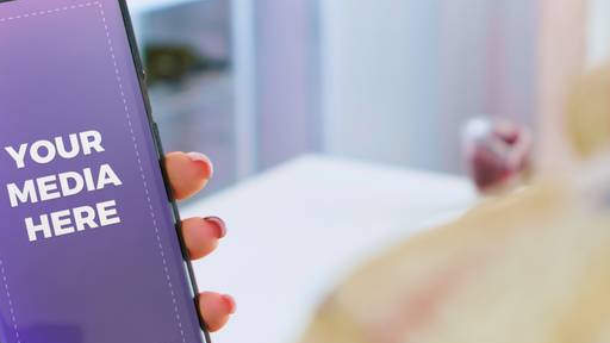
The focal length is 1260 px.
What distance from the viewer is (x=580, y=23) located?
3297mm

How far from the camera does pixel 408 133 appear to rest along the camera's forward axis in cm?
381

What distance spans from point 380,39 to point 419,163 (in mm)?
415

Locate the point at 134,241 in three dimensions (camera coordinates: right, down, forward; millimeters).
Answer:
(-105, 43, 777)

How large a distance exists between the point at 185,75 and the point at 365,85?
0.58 meters

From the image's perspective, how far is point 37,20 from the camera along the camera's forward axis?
32.1 inches

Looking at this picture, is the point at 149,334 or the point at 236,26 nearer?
the point at 149,334

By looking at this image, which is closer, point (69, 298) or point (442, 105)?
point (69, 298)

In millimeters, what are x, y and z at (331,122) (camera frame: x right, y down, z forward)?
(75, -139, 3563)

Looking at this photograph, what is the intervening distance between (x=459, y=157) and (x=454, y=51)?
1.08 ft

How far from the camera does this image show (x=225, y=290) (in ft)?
4.06

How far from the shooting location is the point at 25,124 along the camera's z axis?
776mm

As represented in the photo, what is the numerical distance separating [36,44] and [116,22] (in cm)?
5

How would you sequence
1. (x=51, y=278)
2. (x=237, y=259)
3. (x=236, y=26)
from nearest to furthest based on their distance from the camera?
(x=51, y=278)
(x=237, y=259)
(x=236, y=26)

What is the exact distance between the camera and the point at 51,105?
786 millimetres

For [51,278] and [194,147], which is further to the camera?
[194,147]

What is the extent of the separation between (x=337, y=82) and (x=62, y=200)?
9.22 feet

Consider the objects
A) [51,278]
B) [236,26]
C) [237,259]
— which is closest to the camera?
[51,278]

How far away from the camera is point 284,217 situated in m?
1.44

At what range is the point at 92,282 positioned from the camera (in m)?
0.76

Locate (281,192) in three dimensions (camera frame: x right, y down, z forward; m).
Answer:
(-0.03, 0.03, 1.54)

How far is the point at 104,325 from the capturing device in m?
0.78

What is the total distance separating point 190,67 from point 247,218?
2.00m
